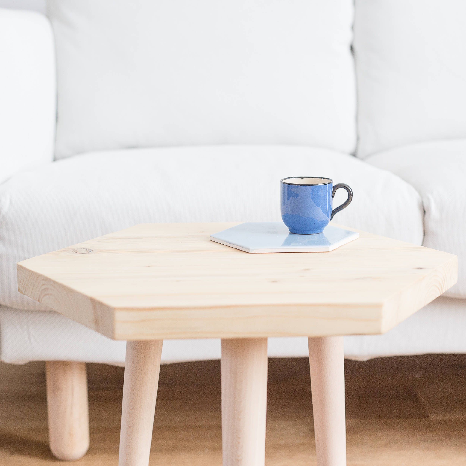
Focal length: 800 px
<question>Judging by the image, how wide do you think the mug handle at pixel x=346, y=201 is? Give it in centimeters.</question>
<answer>2.7</answer>
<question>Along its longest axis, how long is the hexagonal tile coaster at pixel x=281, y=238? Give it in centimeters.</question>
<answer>19.1</answer>
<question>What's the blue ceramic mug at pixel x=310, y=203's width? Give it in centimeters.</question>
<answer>9.4</answer>
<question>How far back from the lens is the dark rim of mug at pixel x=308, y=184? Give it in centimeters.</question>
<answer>102.9</answer>
